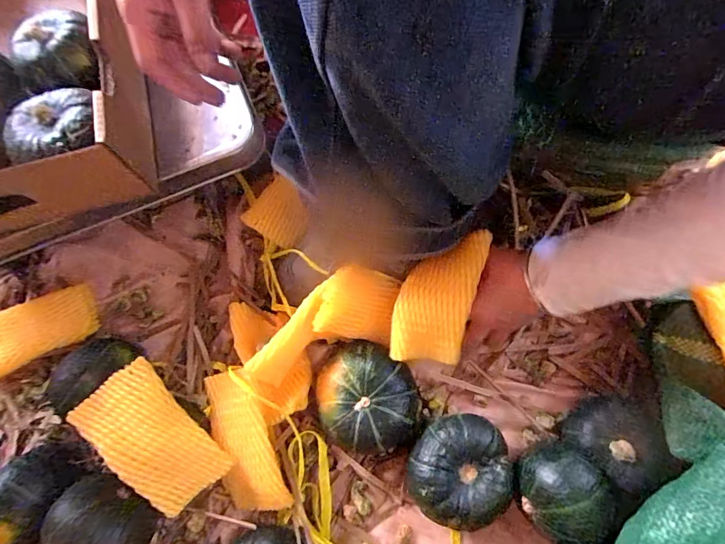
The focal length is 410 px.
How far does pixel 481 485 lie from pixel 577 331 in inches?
8.11

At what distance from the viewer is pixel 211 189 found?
0.508 meters

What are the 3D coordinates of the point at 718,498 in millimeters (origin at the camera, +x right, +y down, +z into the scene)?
(241, 153, 270)

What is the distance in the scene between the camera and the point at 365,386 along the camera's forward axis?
1.288 feet

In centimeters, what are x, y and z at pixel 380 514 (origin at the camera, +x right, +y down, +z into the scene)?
(1.8, 24.8, 41.7)

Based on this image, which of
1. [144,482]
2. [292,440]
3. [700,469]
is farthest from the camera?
[292,440]

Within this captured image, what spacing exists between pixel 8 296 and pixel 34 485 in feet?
0.740

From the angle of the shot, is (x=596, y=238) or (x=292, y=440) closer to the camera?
(x=596, y=238)

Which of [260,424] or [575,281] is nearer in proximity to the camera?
[575,281]

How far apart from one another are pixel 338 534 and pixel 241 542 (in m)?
0.094

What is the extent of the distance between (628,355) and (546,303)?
7.05 inches

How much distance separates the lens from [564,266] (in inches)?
12.92

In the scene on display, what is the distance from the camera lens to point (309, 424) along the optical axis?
42.8cm

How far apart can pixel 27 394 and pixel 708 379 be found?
0.685 metres

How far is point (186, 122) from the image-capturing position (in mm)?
441

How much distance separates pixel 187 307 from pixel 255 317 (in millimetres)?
97

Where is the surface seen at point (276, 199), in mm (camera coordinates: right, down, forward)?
(-98, -83, 472)

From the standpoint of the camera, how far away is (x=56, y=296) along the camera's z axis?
1.570 feet

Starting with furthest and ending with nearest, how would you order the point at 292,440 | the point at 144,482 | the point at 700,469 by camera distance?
the point at 292,440
the point at 144,482
the point at 700,469

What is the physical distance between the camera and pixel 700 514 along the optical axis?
0.885ft

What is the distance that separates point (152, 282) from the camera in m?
0.492

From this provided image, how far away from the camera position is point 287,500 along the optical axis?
0.388 meters

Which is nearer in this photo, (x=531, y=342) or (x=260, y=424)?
(x=260, y=424)
